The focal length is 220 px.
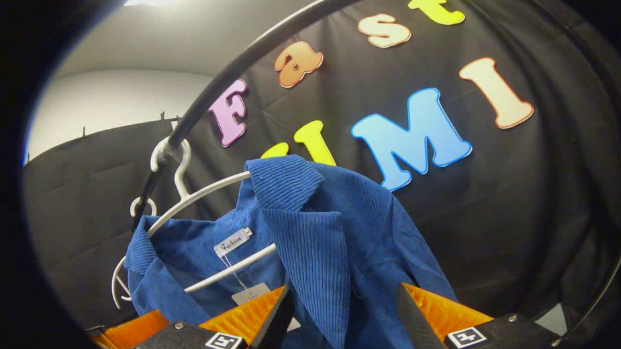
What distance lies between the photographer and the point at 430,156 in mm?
599

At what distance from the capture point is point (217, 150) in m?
0.982

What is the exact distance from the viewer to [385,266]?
189 millimetres

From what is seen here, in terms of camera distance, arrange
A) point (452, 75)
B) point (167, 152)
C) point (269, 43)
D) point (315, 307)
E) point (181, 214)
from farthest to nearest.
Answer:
point (181, 214) > point (452, 75) > point (167, 152) > point (315, 307) > point (269, 43)

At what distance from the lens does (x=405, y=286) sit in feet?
0.400

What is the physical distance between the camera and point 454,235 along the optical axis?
568mm

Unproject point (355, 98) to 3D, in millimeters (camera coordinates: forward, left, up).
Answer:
(696, -148, 305)

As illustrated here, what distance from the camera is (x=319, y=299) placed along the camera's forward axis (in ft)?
0.537

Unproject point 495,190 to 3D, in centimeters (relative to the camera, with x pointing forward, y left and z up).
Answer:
(49.9, -59.1, -4.4)

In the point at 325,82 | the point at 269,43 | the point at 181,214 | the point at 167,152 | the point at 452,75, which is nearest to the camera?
the point at 269,43

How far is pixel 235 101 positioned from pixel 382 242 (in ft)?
3.186

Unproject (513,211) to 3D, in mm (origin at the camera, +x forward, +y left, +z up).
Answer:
(465, -669, -124)

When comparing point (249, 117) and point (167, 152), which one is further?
point (249, 117)

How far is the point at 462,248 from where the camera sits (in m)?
0.553

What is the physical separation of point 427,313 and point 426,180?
614mm

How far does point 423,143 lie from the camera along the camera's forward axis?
1.984ft

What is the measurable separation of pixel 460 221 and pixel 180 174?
0.742 m

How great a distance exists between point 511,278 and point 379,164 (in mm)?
746

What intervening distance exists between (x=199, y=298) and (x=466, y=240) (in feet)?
2.480

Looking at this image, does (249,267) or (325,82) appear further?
(325,82)

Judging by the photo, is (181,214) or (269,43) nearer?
(269,43)

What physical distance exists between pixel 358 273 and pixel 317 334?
0.127 metres

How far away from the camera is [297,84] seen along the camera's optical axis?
789 mm
